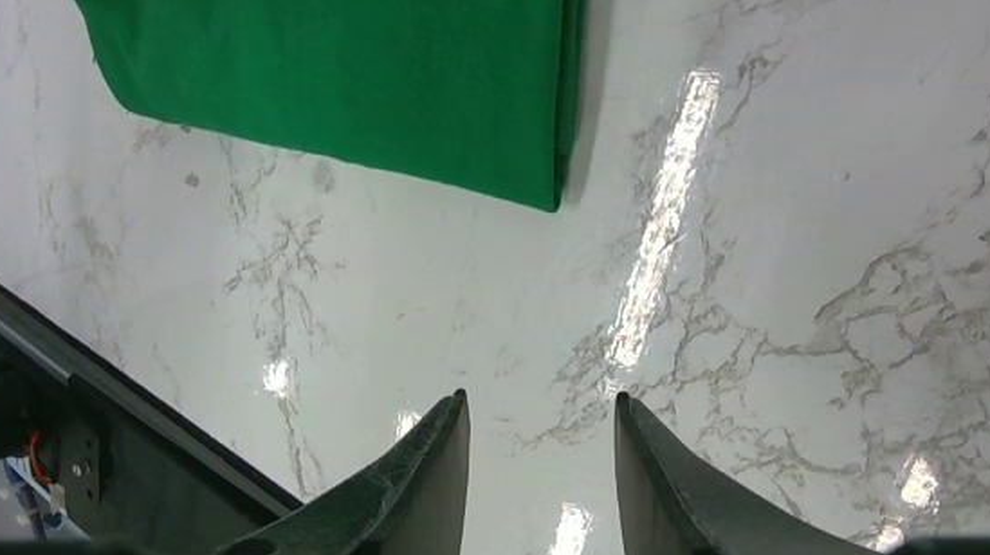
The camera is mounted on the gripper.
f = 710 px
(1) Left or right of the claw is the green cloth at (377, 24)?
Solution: Left.
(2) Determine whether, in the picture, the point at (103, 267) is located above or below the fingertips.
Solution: Above.
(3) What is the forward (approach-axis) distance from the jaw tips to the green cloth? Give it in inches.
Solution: ~6.0 inches.
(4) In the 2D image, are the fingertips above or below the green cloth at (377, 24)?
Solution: Below.
